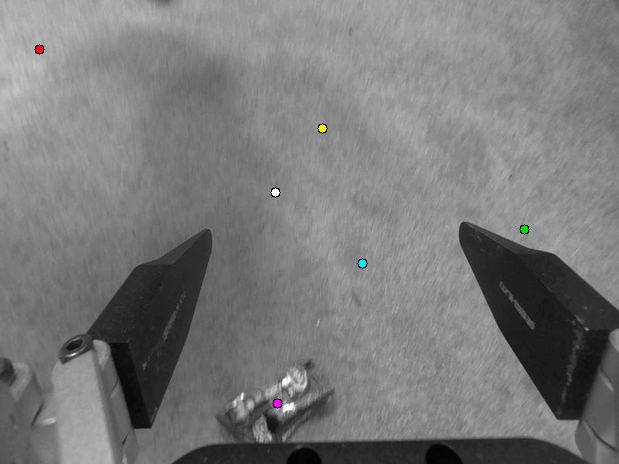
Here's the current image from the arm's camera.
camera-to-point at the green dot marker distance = 34.2 centimeters
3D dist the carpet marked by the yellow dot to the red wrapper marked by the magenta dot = 22.9 centimeters
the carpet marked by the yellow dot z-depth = 36.5 centimeters
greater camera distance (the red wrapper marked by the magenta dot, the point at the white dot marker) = the point at the white dot marker
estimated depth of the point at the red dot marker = 36.4 centimeters
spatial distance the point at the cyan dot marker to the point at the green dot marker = 18.8 centimeters
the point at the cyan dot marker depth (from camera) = 31.0 centimeters
